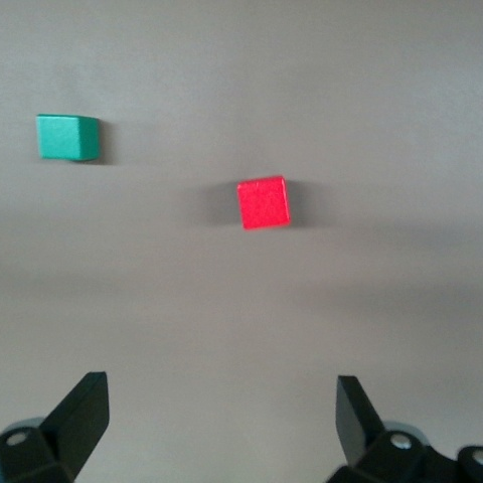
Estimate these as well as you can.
if the hand moves 40cm straight ahead, does it still fall short of the block @ (x=66, y=136) Answer: no
Looking at the image, is the block @ (x=66, y=136) situated on the gripper's left or right? Answer in a sentence. Answer: The answer is left.
